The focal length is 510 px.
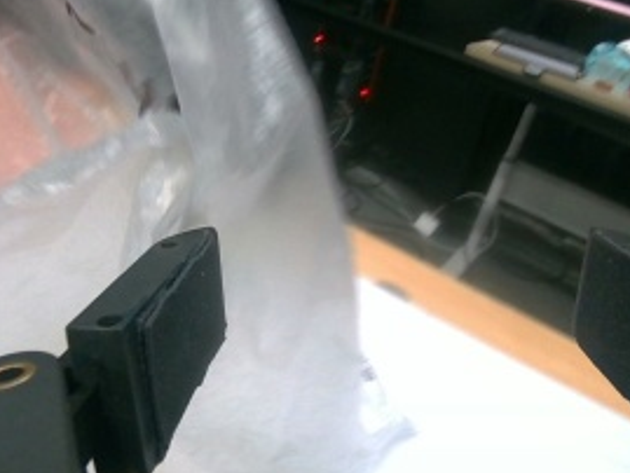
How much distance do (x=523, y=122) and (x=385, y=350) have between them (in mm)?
1344

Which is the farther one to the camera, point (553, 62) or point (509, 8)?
point (509, 8)

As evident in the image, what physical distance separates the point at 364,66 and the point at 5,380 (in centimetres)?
212.4

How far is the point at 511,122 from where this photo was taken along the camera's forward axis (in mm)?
1579

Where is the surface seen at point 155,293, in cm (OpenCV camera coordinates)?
(-2.3, 0.9, 7.8)

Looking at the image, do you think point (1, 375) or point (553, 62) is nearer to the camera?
point (1, 375)

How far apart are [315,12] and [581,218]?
1.041 metres

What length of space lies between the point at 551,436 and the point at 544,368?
0.317ft

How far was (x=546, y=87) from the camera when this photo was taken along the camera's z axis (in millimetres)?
1003

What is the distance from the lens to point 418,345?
0.420m

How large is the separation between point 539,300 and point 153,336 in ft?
5.855

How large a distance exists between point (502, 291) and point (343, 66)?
3.383 ft

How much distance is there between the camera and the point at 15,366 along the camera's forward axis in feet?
0.223

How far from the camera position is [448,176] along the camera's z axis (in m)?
1.877

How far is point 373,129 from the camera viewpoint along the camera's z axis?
2.200m

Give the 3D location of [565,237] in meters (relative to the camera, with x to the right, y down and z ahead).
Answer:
(1.028, 0.005, 2.000)

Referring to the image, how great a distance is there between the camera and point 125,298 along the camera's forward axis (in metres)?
0.075

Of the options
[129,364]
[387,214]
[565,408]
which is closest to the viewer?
[129,364]

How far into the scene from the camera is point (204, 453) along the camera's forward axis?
0.961 feet

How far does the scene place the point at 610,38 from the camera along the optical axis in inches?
59.20

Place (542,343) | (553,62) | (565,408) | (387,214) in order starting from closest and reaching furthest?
(565,408) → (542,343) → (553,62) → (387,214)

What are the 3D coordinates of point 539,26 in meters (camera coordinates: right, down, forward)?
(0.743, -0.693, 1.623)
